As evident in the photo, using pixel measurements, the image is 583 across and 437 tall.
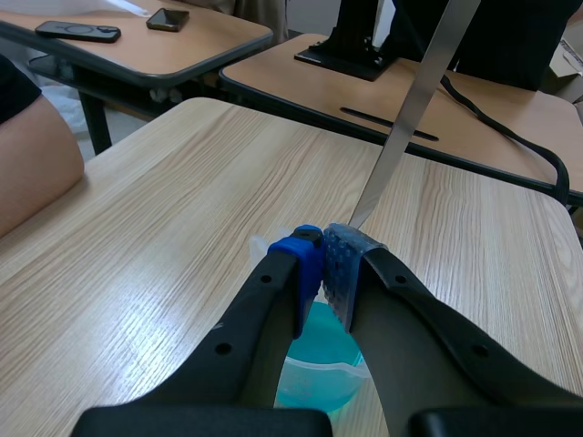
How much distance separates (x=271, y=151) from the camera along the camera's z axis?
518 millimetres

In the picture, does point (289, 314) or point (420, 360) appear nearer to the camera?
point (420, 360)

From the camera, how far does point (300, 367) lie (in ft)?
0.64

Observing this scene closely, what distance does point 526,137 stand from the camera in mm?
652

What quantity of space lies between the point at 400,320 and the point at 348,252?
2.5 centimetres

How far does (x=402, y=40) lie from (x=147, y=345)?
0.91m

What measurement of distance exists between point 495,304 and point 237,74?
1.989 feet

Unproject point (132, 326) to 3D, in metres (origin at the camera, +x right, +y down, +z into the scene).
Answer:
(-0.134, 0.084, 0.294)

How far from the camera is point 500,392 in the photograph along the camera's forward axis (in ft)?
0.17

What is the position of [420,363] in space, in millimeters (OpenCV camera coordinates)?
(25, 27, 70)

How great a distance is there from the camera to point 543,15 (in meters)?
0.76

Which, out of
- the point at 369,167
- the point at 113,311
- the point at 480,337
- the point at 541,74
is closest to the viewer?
the point at 480,337

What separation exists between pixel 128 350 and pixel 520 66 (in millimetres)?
981

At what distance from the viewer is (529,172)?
1.804 feet

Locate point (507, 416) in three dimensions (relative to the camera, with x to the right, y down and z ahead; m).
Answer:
(0.025, 0.023, 0.042)

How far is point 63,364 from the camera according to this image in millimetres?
265

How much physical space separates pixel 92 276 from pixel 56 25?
2.368 ft

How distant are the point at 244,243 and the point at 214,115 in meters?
0.30

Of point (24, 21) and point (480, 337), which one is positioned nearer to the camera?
point (480, 337)

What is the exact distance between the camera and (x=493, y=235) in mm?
432

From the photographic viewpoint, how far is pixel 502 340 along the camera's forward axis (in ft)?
1.06

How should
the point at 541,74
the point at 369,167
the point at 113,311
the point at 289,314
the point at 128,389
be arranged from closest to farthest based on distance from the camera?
the point at 289,314, the point at 128,389, the point at 113,311, the point at 369,167, the point at 541,74

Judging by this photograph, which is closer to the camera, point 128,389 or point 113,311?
point 128,389
